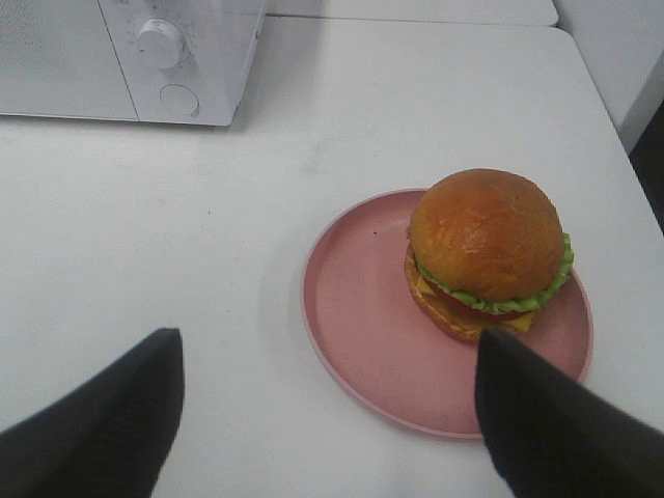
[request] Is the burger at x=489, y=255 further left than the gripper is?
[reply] no
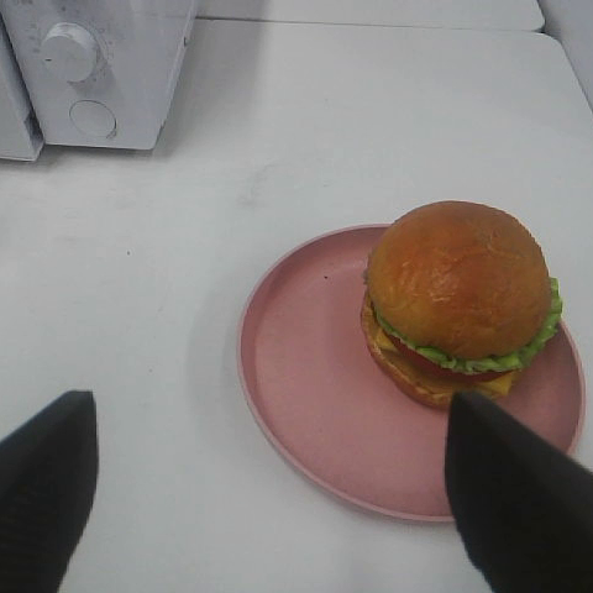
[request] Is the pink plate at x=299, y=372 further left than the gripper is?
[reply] no
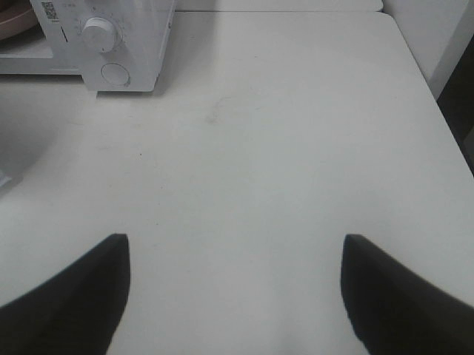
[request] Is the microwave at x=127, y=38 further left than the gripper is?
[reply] yes
